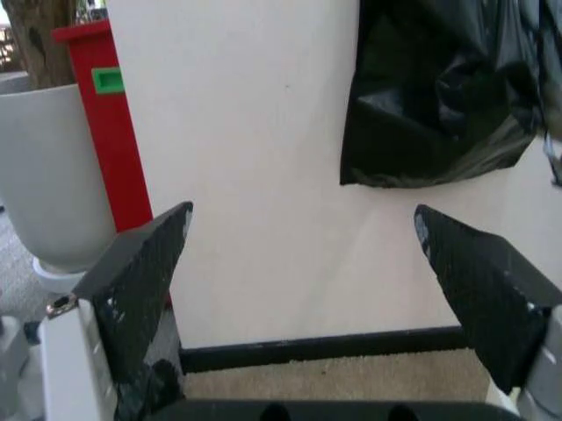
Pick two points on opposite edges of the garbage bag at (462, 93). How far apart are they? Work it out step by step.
True size ≈ 28.1 cm
Opposite edges: (350, 93), (539, 93)
Apparent size = 539 - 350 = 189 px
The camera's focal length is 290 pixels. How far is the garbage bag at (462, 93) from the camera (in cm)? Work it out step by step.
Depth = focal length * true size / apparent size = 290 * 28.1 / 189 = 43.1 cm
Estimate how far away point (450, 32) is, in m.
0.41
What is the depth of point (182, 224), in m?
0.12
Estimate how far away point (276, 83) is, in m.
0.48
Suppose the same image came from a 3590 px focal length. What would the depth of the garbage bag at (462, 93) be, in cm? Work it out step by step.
Depth = focal length * true size / apparent size = 3590 * 28.1 / 189 = 533.8 cm
